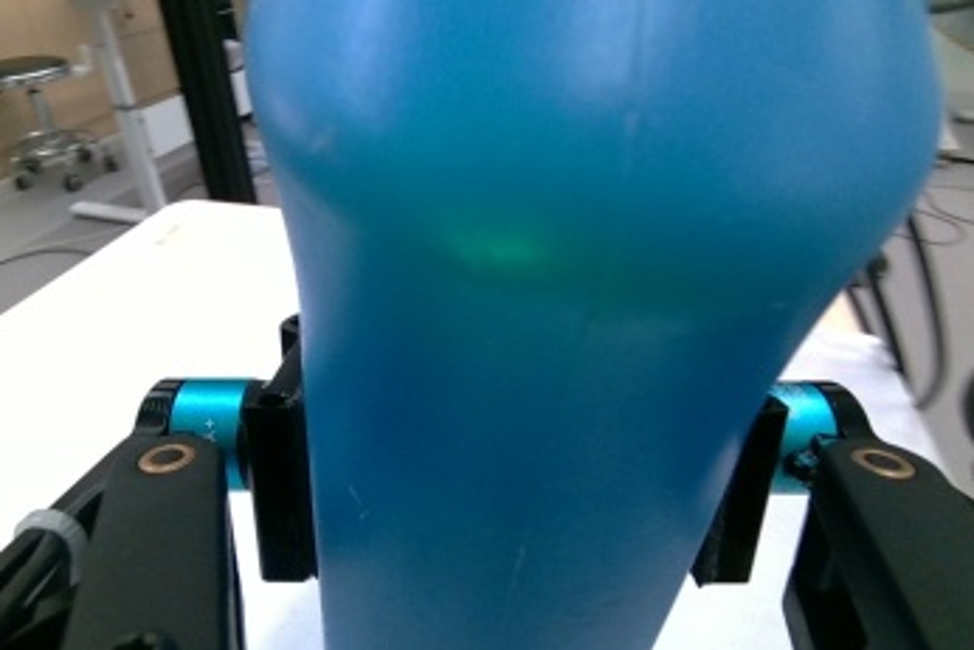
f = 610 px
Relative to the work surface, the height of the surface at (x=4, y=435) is 0.0 cm.
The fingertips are 15.3 cm off the work surface.
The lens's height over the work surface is 22.4 cm.
